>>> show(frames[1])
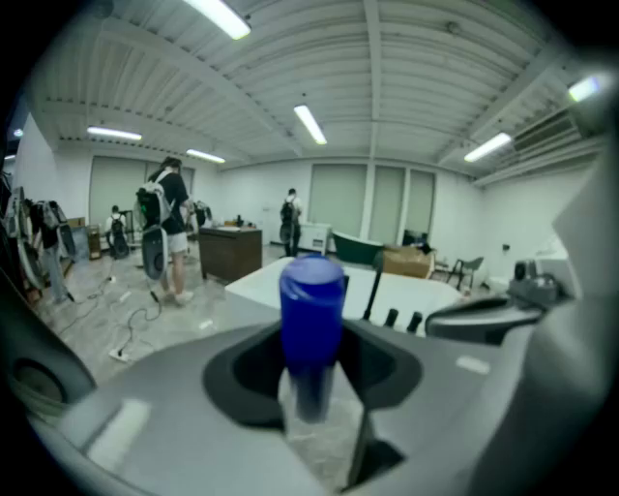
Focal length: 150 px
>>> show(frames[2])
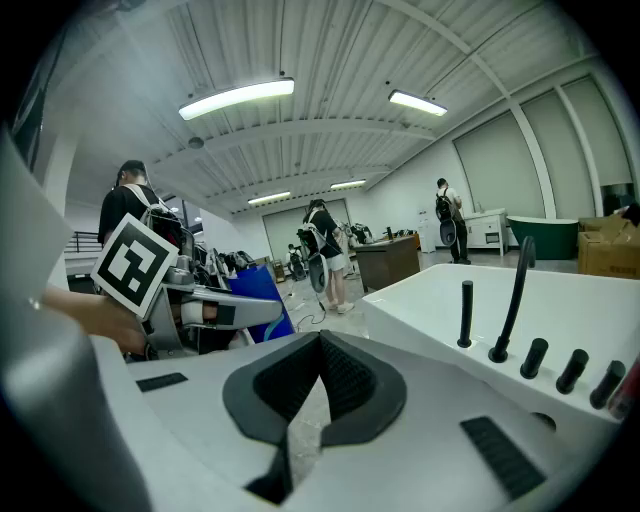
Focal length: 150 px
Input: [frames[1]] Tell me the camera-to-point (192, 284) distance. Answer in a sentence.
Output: Point (192, 284) sits 1.61 metres from the camera.
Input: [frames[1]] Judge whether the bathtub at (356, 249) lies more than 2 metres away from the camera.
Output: yes
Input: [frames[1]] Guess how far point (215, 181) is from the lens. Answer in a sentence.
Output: The z-distance from the camera to point (215, 181) is 4.84 metres.
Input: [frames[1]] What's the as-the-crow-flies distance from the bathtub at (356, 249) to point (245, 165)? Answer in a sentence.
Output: The bathtub at (356, 249) and point (245, 165) are 4.55 metres apart.
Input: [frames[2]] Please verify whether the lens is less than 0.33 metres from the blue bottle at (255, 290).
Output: yes
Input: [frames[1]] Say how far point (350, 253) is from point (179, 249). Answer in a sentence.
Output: A straight line from point (350, 253) to point (179, 249) would be 3.10 metres long.
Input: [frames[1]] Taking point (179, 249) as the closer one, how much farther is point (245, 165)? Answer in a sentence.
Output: Point (245, 165) is more remote from the camera than point (179, 249) by 3.23 metres.
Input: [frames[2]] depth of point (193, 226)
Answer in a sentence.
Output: In camera coordinates, point (193, 226) has a depth of 4.94 metres.
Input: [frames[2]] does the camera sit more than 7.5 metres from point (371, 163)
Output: no
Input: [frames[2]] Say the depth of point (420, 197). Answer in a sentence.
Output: The camera sees point (420, 197) at a depth of 3.64 metres.
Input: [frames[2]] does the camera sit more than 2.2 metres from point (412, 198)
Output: yes
